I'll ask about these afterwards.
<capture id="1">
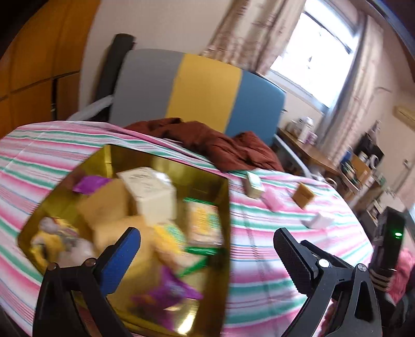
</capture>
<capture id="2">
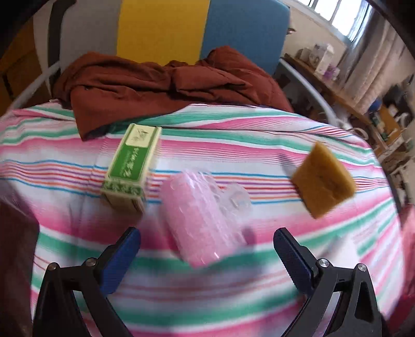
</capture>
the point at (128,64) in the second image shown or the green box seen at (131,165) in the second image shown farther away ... point at (128,64) in the second image shown
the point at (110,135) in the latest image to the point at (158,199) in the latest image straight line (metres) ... 0.10
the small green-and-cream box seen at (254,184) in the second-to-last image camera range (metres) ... 0.38
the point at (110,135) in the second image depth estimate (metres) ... 0.15
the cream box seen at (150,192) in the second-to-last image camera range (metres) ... 0.20
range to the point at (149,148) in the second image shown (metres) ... 0.12
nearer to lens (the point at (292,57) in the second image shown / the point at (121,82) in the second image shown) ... point at (121,82) in the second image shown
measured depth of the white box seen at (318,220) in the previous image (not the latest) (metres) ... 0.35
